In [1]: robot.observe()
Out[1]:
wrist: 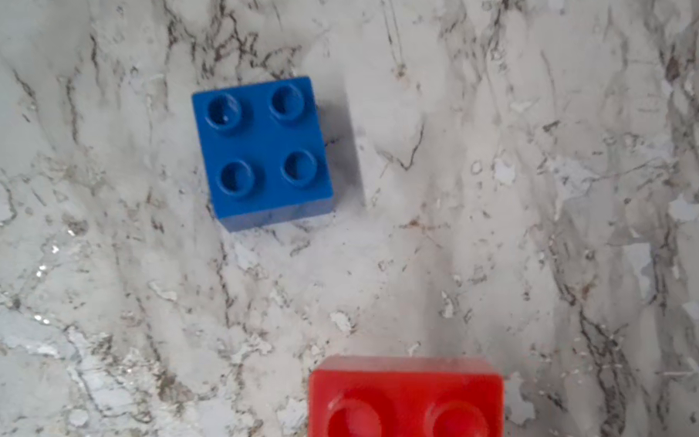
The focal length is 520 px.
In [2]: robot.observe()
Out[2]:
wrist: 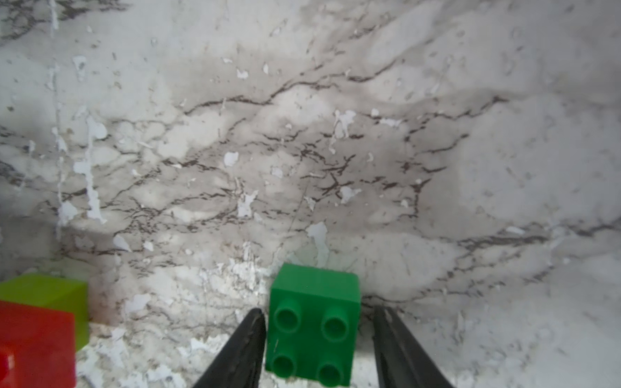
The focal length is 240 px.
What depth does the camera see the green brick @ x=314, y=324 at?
About 8.2 centimeters
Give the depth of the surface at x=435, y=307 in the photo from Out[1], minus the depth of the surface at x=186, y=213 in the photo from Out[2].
5.2 centimeters
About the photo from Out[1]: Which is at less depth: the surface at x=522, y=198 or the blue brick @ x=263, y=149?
The blue brick @ x=263, y=149
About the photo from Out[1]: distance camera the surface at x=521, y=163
About 16.6 centimeters
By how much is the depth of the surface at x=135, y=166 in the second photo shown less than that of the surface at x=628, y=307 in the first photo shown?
5.6 centimeters
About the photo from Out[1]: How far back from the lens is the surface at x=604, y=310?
About 15.8 centimeters
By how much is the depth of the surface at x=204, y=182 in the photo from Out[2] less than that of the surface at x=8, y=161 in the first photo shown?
5.6 centimeters
